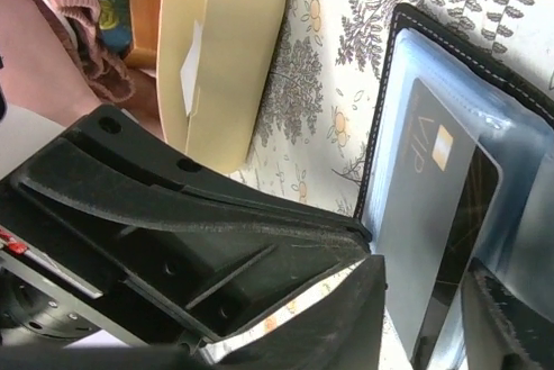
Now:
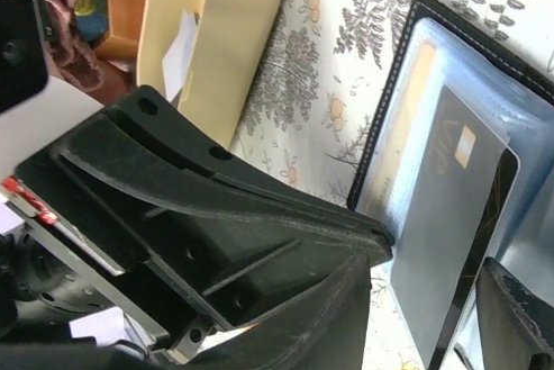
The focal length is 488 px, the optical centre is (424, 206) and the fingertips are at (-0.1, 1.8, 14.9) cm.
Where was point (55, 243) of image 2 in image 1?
[29, 271]
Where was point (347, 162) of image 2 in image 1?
[352, 179]
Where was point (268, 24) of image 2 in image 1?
[273, 33]
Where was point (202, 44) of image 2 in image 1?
[208, 55]
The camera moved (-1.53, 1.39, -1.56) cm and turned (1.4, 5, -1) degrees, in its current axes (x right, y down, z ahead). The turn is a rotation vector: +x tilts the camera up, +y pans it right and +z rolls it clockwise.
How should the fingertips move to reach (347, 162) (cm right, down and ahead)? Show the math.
Same point in image 1: (352, 179)
Lens distortion: small
Corrected for the turn = (352, 179) rotated by (-1.4, -5, 1) degrees = (308, 189)
Shift in x = 308 - 347 = -39 px
Pixels from centre = 308 - 424 = -116 px
Depth = (focal length * move right - pixels from centre * move ahead) / shift = (488 * (-1.53) - (-116) * (-1.56)) / (-39) = (-746.64 - 180.96) / (-39) = -927.6 / (-39) = 23.8 cm
Right of the camera = (x - centre x) * depth / focal length = (347 - 424) * 23.8 / 488 = -3.8 cm
Down from the camera = (y - centre y) * depth / focal length = (162 - 206) * 23.8 / 488 = -2.1 cm
Offset = (right, down, depth) - fingertips = (-3.8, -2.1, 23.8) - (-0.1, 1.8, 14.9) = (-3.7, -3.9, 8.9) cm
Is that point where the fingertips would close? no
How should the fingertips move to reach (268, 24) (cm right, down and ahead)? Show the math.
Same point in image 1: (273, 33)
Lens distortion: small
Corrected for the turn = (273, 33) rotated by (-1.4, -5, 1) degrees = (230, 38)
Shift in x = 230 - 268 = -38 px
Pixels from centre = 230 - 424 = -194 px
Depth = (focal length * move right - pixels from centre * move ahead) / shift = (488 * (-1.53) - (-194) * (-1.56)) / (-38) = (-746.64 - 302.64) / (-38) = -1049.28 / (-38) = 27.6 cm
Right of the camera ~ -9.0 cm
Down from the camera ~ -10.4 cm
Offset = (right, down, depth) - fingertips = (-9.0, -10.4, 27.6) - (-0.1, 1.8, 14.9) = (-8.9, -12.2, 12.7) cm
Is that point where the fingertips would close? no
